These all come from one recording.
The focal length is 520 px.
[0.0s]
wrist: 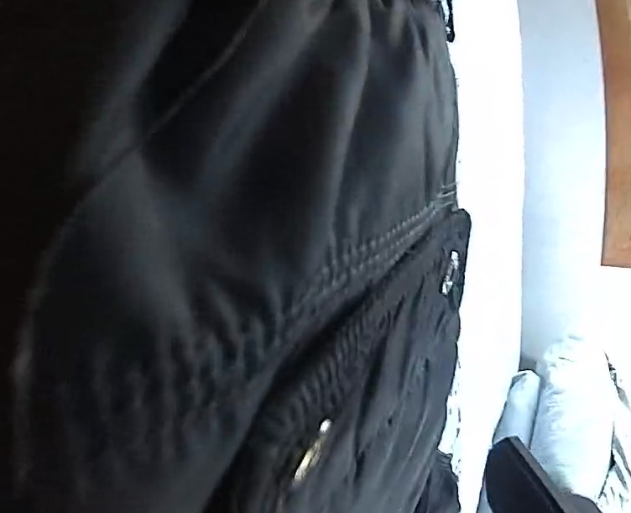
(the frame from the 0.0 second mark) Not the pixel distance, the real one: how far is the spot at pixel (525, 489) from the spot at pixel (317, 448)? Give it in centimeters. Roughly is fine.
5
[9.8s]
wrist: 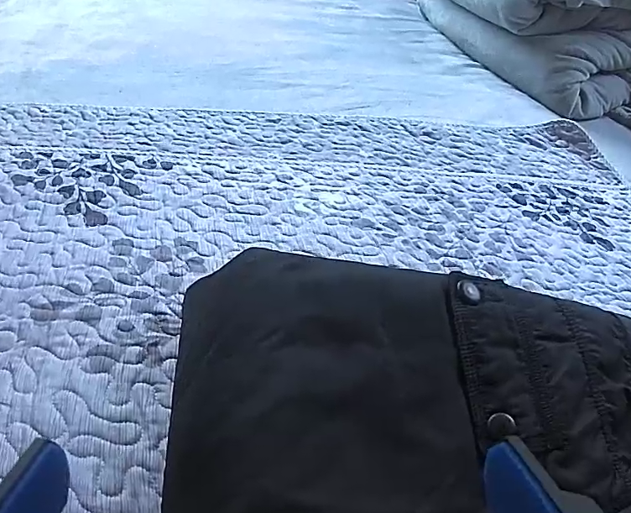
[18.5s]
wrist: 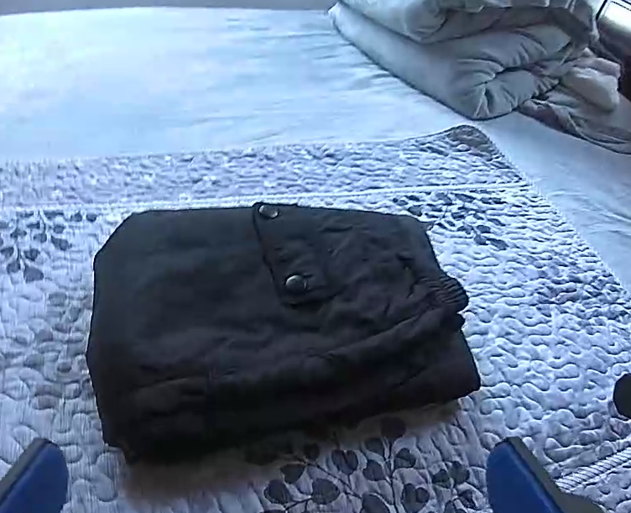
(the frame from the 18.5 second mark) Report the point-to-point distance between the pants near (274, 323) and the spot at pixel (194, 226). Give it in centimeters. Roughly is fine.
14
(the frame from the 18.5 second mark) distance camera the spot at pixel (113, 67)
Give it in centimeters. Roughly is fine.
108
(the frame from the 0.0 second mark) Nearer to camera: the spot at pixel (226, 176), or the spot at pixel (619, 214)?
spot at pixel (226, 176)
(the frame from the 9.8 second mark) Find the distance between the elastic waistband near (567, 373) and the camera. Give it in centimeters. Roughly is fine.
29
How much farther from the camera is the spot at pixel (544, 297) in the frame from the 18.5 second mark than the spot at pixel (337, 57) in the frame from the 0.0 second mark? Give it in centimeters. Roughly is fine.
60
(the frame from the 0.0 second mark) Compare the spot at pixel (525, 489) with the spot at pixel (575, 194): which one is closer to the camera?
spot at pixel (525, 489)
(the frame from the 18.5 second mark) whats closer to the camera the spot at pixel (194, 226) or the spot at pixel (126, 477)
spot at pixel (126, 477)
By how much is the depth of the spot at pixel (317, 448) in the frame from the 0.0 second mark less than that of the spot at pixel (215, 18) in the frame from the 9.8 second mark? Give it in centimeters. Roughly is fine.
99
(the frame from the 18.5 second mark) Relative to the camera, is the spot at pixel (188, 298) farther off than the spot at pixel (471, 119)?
no
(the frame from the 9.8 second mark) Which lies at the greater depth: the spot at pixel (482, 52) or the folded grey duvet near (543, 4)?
spot at pixel (482, 52)
